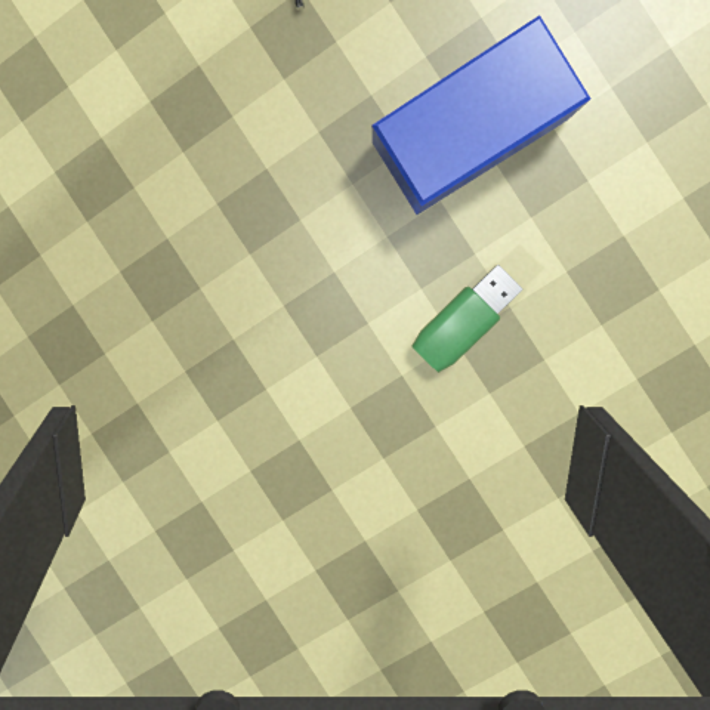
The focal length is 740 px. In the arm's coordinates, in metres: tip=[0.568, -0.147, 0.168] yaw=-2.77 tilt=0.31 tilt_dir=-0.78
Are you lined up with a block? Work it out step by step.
Block: at (479, 116)
Where the gripper would land: (346, 388)
Offset right in the image ~ 0.042 m
Offset up in the image ~ 0.088 m
Image right, in the arm's axes = (cos(yaw), sin(yaw)) = (cos(-2.77), sin(-2.77)) = (-0.932, -0.363)
Image up, in the arm's axes = (-sin(yaw), cos(yaw)) = (0.363, -0.932)
Move = offset right * image right + offset up * image up = 0.042 * (-0.932, -0.363) + 0.088 * (0.363, -0.932) = (-0.007, -0.097) m
New position = tip + move = (0.568, -0.147) + (-0.007, -0.097) = (0.561, -0.244) m
Length of the move = sqrt((-0.007)**2 + (-0.097)**2) = 0.097 m
Lined up (within 0.02 m)? 0.097 >= 0.02, so no
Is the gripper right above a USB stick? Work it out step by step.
USB stick: at (465, 320)
Where the gripper would land: (346, 388)
Offset right in the image ~ 0.041 m
Offset up in the image ~ 0.025 m
Image right, in the arm's axes = (cos(yaw), sin(yaw)) = (cos(-2.77), sin(-2.77)) = (-0.932, -0.363)
Image up, in the arm's axes = (-sin(yaw), cos(yaw)) = (0.363, -0.932)
Move = offset right * image right + offset up * image up = 0.041 * (-0.932, -0.363) + 0.025 * (0.363, -0.932) = (-0.029, -0.038) m
New position = tip + move = (0.568, -0.147) + (-0.029, -0.038) = (0.539, -0.185) m
Length of the move = sqrt((-0.029)**2 + (-0.038)**2) = 0.048 m
Lined up (within 0.02 m)? 0.048 >= 0.02, so no
